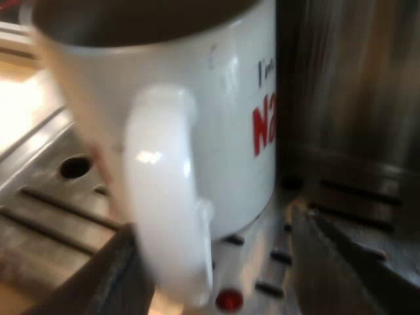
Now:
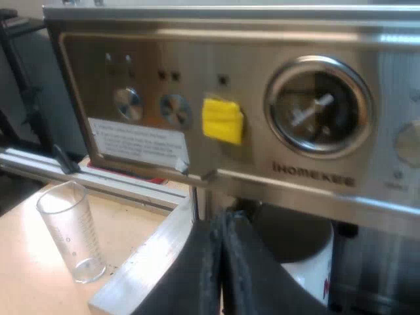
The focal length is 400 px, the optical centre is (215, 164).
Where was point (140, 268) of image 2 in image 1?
out of view
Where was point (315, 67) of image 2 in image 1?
out of view
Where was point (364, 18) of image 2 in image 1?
out of view
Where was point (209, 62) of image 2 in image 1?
out of view
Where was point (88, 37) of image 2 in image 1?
out of view
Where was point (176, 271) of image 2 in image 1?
on the gripper
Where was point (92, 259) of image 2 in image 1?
out of view
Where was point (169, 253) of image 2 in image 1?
[45, 110]
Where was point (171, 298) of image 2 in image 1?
on the gripper
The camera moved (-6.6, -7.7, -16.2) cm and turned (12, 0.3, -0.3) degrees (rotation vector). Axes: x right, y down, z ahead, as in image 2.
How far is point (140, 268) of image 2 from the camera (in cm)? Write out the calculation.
In image 1: out of view, so can't triangulate
Depth by eye ≈ 42.2 cm
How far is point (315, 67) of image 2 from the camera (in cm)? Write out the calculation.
In image 1: out of view, so can't triangulate
Depth by eye ≈ 16.2 cm
